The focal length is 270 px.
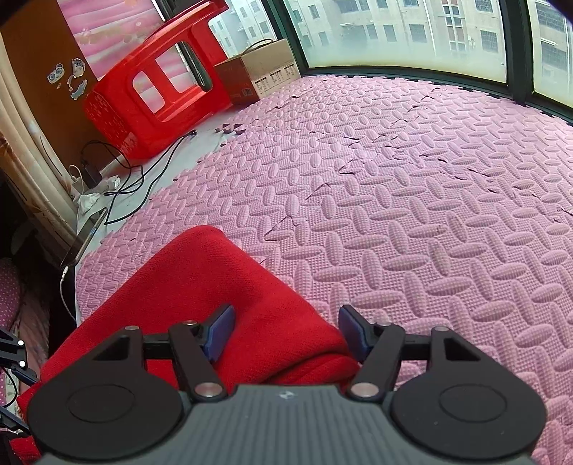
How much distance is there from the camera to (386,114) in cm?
33.8

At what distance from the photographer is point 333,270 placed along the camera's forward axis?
0.196 metres

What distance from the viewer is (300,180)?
0.950 ft

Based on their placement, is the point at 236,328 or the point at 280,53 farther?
the point at 280,53

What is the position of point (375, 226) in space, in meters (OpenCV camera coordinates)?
(0.073, -0.017, 0.211)

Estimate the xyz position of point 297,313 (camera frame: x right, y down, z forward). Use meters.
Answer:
(0.006, 0.033, 0.132)

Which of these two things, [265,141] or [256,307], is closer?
[256,307]

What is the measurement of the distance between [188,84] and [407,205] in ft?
3.870

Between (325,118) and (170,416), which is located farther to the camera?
(325,118)

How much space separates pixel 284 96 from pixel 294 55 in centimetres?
21.4

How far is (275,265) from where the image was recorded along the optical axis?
0.219 metres

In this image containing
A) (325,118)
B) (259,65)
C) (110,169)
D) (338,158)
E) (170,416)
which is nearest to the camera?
(170,416)

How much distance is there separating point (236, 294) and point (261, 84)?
2.038 ft

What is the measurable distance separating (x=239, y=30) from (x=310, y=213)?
0.836 meters

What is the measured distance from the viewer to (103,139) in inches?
31.14

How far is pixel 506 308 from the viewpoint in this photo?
126 millimetres

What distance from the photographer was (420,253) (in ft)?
0.590

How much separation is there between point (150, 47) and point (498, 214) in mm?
775

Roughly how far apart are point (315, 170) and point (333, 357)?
23.2cm

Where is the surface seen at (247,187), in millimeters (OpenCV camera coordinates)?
(-47, -72, 316)

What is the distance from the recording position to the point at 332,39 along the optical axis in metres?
0.528

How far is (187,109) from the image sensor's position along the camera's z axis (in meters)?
0.633

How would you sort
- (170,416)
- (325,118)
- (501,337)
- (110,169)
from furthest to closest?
1. (110,169)
2. (325,118)
3. (501,337)
4. (170,416)
